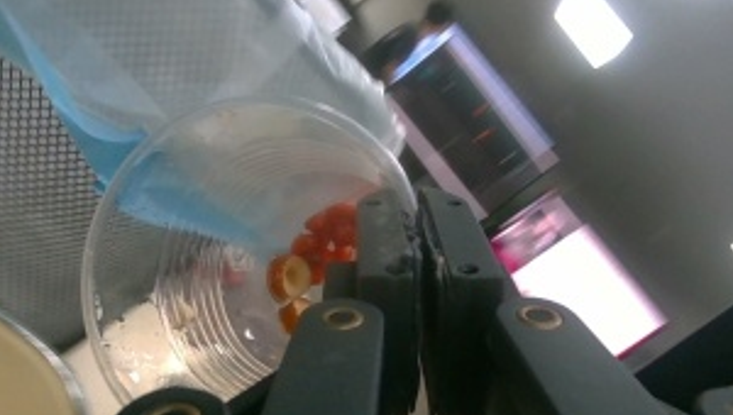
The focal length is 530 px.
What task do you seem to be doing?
Handling small food-like pieces in a cup
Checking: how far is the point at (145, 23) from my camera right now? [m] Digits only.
0.16
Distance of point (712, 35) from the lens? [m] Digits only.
2.01
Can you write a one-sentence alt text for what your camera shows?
A dark gripper reaches toward a clear plastic cup with small red and orange pieces in it, with lit screens in the background.
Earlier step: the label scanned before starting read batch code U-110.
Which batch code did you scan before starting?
The batch code scanned before starting was U-110.
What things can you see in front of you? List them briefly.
Clear plastic cup, red food pieces, gripper jaws, blue and clear plastic, mesh, screens, ceiling light
